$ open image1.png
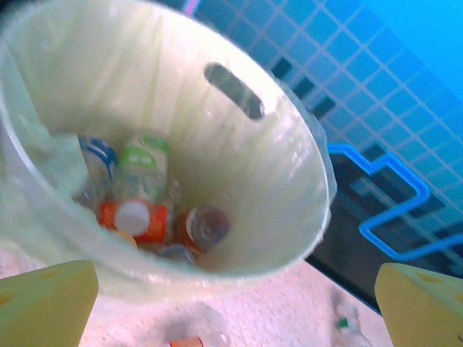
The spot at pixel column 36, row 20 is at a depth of 18 centimetres.
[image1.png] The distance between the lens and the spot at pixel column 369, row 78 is 37 centimetres.
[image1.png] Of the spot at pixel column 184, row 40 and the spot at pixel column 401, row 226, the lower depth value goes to the spot at pixel column 184, row 40.
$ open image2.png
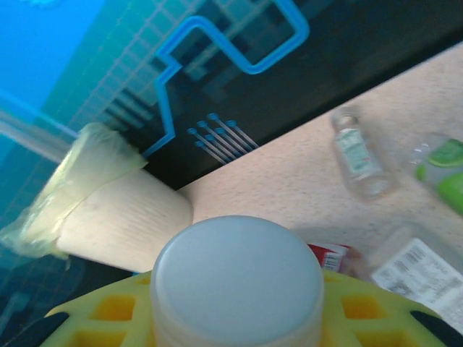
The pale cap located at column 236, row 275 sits 6 centimetres from the camera.
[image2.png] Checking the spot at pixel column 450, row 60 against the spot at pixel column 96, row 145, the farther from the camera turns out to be the spot at pixel column 96, row 145.
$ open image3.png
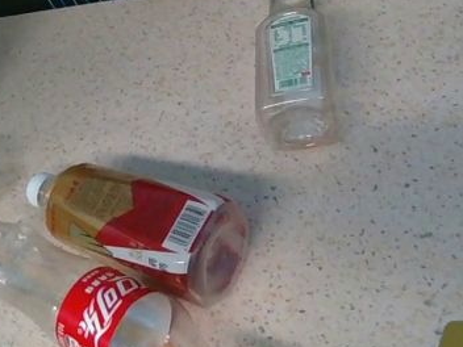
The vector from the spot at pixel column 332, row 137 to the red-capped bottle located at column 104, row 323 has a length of 21 centimetres.
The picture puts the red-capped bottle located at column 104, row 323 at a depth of 30 centimetres.
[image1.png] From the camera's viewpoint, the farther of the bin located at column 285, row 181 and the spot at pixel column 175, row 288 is the bin located at column 285, row 181.
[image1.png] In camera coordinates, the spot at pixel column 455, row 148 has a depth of 40 centimetres.
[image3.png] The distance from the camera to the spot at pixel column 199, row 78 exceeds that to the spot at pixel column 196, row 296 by 16 centimetres.
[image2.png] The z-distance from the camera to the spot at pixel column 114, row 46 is 52 centimetres.
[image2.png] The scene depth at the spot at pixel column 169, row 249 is 7 centimetres.
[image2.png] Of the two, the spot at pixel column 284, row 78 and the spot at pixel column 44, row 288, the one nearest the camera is the spot at pixel column 284, row 78.
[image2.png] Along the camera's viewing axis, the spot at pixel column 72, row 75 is 58 centimetres out.
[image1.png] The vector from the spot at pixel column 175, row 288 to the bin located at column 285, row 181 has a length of 18 centimetres.
